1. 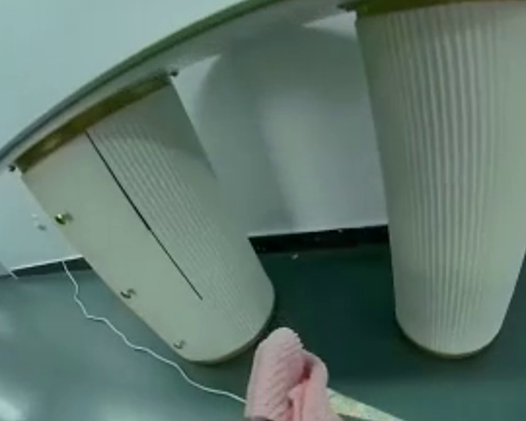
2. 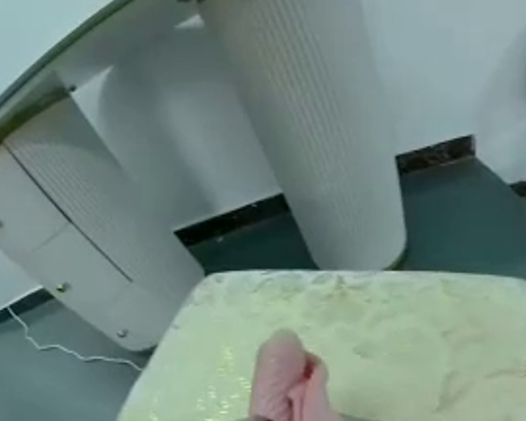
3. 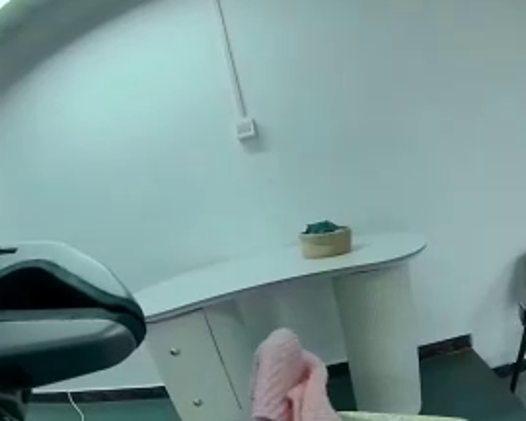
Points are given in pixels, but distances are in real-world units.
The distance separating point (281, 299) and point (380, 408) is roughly 0.701 metres.
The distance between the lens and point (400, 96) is 1.267 metres.
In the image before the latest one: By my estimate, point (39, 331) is 1.309 metres from the camera.
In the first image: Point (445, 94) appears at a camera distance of 0.314 metres.
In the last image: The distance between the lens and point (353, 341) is 0.944 metres.
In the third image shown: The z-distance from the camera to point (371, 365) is 0.905 metres.
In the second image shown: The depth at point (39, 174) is 0.585 metres.
